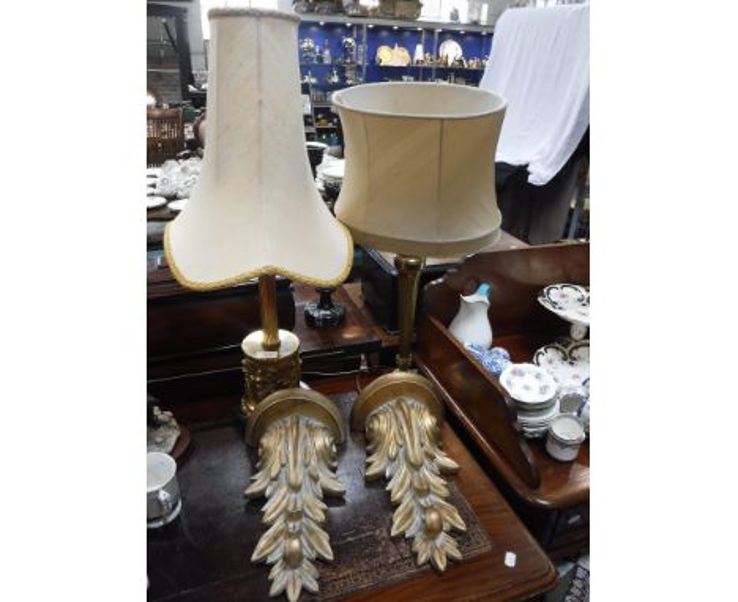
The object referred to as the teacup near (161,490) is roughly 12 centimeters long.
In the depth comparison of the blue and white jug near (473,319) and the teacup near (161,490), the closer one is the teacup.
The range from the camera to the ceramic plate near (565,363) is 158 centimeters.
